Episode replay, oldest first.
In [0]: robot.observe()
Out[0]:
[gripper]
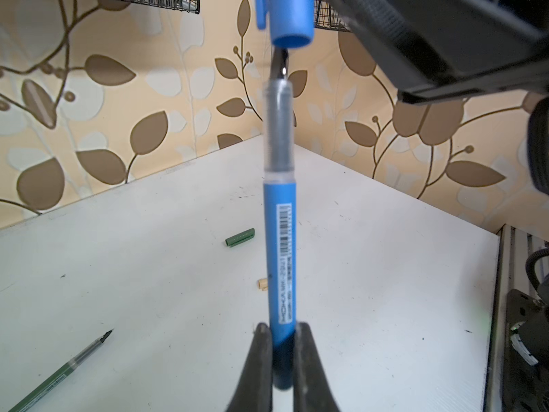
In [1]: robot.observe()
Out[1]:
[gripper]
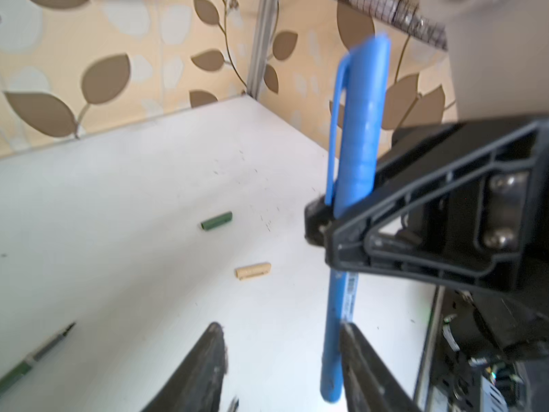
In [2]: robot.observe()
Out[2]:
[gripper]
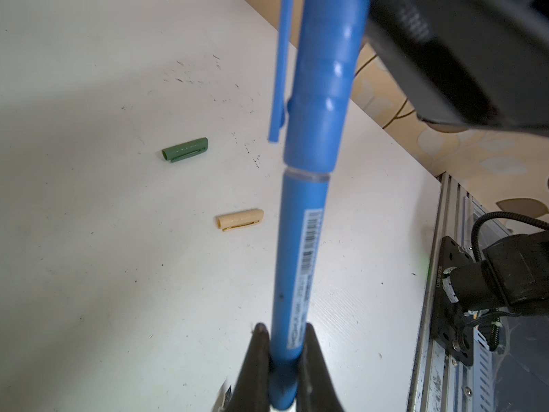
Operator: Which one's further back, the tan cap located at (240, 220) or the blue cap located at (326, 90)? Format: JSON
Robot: {"estimate": "tan cap"}
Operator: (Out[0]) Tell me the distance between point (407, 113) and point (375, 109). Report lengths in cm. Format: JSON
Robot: {"estimate_cm": 8.4}
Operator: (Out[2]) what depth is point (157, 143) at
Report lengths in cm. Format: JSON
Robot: {"estimate_cm": 29.0}
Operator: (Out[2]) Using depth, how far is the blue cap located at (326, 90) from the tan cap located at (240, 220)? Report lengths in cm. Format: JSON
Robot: {"estimate_cm": 23.8}
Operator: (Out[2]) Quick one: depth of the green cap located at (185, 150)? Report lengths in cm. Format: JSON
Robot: {"estimate_cm": 28.8}
